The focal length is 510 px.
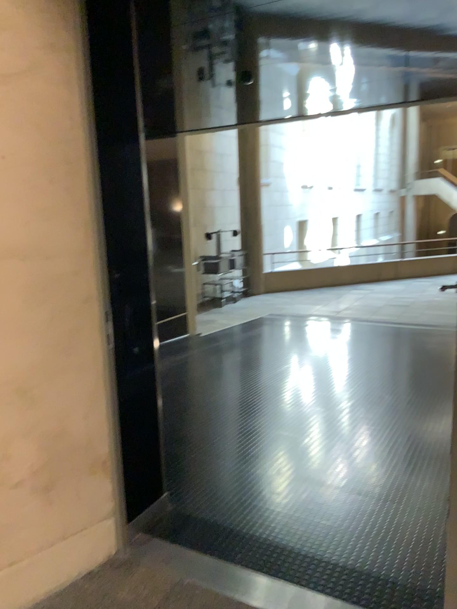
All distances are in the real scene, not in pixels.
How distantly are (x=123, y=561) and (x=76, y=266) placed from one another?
1.29m

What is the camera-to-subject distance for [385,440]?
3365 mm

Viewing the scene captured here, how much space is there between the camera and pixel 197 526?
2453mm

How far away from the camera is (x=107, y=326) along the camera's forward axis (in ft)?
7.04

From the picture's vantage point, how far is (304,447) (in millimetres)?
3305

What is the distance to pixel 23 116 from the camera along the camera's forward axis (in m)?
1.81

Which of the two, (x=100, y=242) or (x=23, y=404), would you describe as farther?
(x=100, y=242)

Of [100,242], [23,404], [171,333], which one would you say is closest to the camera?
[23,404]

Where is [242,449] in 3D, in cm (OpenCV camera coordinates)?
(10, 97, 324)

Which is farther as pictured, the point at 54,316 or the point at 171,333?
the point at 171,333

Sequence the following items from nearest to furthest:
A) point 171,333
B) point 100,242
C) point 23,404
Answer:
point 23,404 → point 100,242 → point 171,333

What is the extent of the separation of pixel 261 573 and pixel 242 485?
2.38 feet

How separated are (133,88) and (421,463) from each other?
2611mm

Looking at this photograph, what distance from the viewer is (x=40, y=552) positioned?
2043 mm

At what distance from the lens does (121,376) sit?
225 centimetres

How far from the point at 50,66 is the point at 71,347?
41.8 inches

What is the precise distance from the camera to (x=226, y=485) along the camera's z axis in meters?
2.84

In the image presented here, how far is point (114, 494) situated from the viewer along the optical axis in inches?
89.6

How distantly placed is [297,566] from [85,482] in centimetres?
96

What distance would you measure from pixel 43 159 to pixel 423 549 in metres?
2.29

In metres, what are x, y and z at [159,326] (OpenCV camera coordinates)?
(-0.33, 0.14, 2.47)

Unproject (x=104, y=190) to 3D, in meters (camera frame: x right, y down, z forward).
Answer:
(-0.51, -0.45, 2.12)

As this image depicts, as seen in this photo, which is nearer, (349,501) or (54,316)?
(54,316)
